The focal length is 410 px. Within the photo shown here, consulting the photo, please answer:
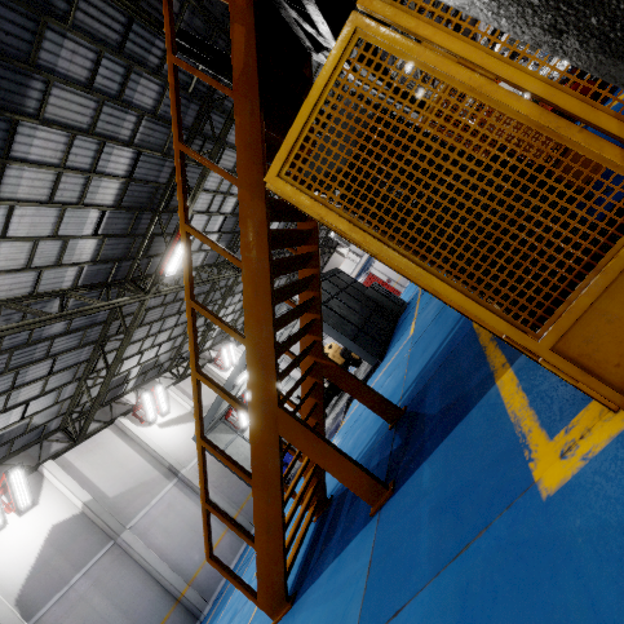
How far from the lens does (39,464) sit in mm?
14977

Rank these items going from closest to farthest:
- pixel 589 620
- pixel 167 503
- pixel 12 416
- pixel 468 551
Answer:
pixel 589 620
pixel 468 551
pixel 12 416
pixel 167 503

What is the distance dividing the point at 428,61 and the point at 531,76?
48 cm

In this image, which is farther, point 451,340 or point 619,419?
point 451,340

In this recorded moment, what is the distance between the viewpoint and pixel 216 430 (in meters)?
18.9

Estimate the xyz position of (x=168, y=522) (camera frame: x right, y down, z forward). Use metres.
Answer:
(-5.76, 8.35, 16.13)

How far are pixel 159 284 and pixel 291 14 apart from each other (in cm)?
1273

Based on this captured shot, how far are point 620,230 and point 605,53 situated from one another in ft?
8.23

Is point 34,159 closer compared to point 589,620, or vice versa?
point 589,620

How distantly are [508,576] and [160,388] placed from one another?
67.9 feet

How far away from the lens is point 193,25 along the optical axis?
33.8 ft

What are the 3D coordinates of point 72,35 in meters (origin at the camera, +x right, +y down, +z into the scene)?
(-4.78, -5.50, 7.76)

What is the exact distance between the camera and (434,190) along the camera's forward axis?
2.55 meters

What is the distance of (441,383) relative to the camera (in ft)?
19.0

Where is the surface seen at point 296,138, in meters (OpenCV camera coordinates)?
(-0.10, -0.99, 2.33)

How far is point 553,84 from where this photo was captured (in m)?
2.00

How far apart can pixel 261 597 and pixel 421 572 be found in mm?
3482

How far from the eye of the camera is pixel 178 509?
664 inches

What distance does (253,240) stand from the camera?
4533 millimetres

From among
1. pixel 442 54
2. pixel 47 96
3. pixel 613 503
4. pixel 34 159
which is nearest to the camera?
pixel 613 503

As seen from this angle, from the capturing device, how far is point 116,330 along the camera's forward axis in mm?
16137

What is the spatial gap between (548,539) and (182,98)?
42.3 ft

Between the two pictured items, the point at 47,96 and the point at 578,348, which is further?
the point at 47,96
